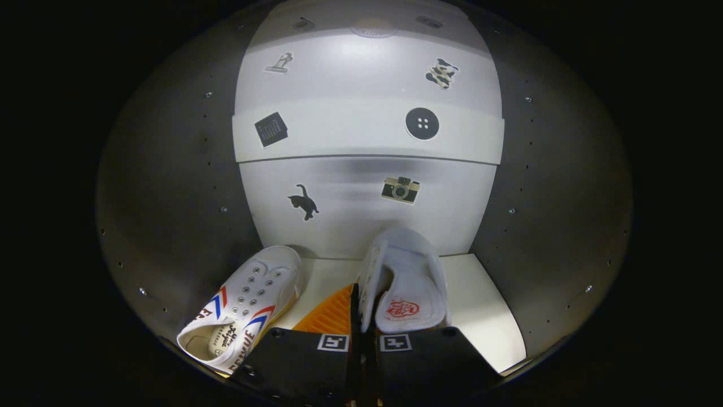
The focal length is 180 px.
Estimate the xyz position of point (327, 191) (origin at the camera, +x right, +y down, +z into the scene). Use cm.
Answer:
(-4.5, -2.6, 21.2)

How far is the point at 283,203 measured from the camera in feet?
0.721

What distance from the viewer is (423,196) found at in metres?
0.217

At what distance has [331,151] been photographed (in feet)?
0.621

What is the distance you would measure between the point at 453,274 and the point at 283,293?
8.17 inches

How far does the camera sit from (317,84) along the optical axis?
15.0 cm

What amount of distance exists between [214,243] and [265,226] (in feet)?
0.308

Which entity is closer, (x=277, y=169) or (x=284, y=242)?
(x=277, y=169)

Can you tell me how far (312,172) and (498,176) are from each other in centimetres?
23.6

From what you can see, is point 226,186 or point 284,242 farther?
point 284,242

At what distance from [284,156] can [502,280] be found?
1.056ft

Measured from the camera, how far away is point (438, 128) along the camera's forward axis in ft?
0.576

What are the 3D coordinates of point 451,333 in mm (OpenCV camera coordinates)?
(40, 67, 62)

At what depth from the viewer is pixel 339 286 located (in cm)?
20.5

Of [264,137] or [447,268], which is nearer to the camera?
[264,137]

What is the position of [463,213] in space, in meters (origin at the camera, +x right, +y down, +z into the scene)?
(0.133, 0.004, 0.230)

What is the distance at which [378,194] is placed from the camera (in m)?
0.215

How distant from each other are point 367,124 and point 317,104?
0.061 m

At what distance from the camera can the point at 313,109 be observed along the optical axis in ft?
0.541

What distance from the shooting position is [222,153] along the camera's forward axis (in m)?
0.156

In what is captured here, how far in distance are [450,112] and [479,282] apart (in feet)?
0.801
